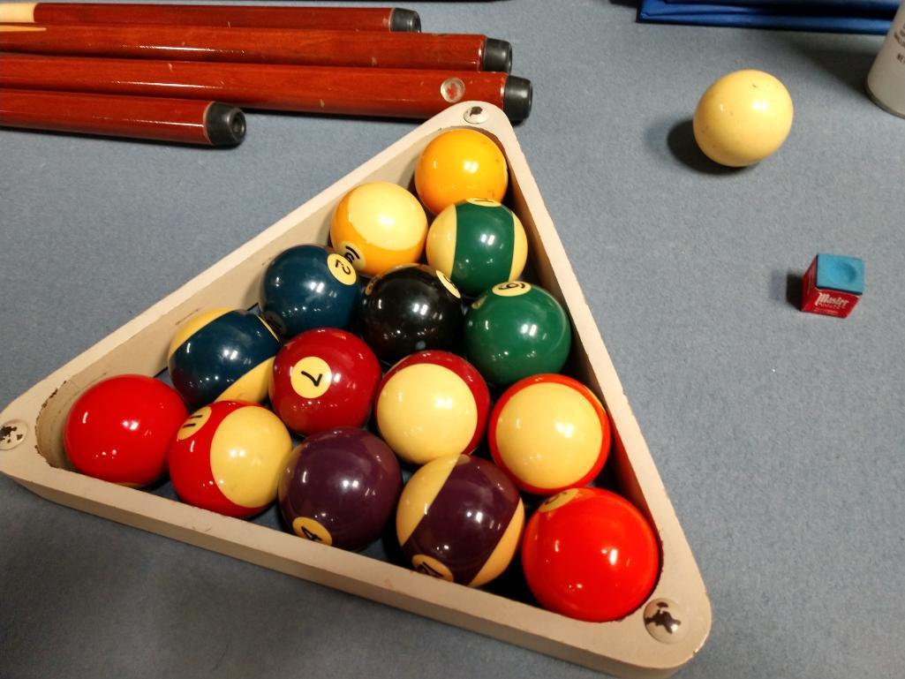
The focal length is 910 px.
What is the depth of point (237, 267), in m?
0.502
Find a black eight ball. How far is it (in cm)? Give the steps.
Position in the image: (411, 313)
Edges: (359, 321), (461, 303)
Span in pixels = √((461 − 359)² + (321 − 303)²) = 104 px
True span ≈ 5.3 cm
Distance = focal length × true span ÷ span in pixels = 910 × 5.3 ÷ 104 = 46.4 cm
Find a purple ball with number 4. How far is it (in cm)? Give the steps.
Position in the image: (340, 488)
Edges: (290, 529), (388, 448)
Span in pixels = √((388 − 290)² + (529 − 448)²) = 127 px
True span ≈ 5.9 cm
Distance = focal length × true span ÷ span in pixels = 910 × 5.9 ÷ 127 = 42.3 cm
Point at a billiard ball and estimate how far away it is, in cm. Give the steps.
Position in the image: (590, 555)
Edges: (529, 523), (652, 587)
Span in pixels = √((652 − 529)² + (587 − 523)²) = 139 px
True span ≈ 6.1 cm
Distance = focal length × true span ÷ span in pixels = 910 × 6.1 ÷ 139 = 39.9 cm
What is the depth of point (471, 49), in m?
0.613
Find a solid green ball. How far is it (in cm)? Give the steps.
Position in the image: (516, 333)
Edges: (464, 338), (571, 327)
Span in pixels = √((571 − 464)² + (338 − 327)²) = 108 px
True span ≈ 5.5 cm
Distance = focal length × true span ÷ span in pixels = 910 × 5.5 ÷ 108 = 46.3 cm
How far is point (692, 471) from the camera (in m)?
0.477
